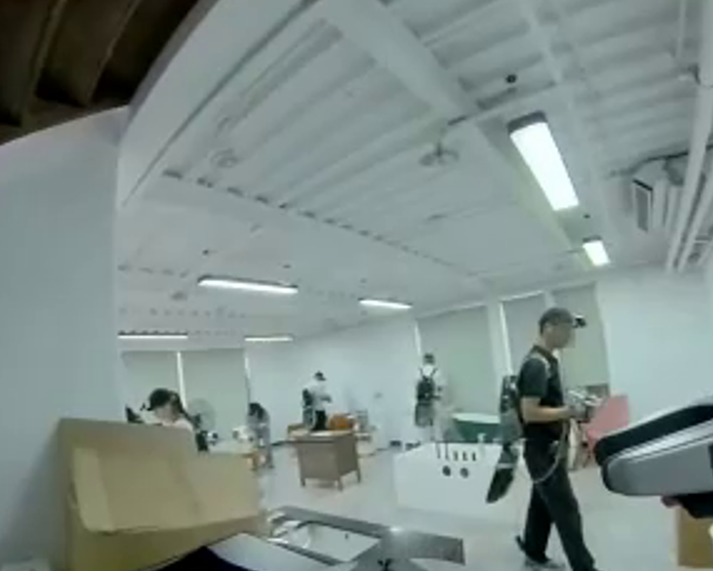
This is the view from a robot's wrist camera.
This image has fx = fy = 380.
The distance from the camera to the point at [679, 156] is 8 feet.
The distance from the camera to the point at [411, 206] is 11 feet.
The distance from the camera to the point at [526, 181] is 8 feet.
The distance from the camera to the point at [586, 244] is 12 feet.
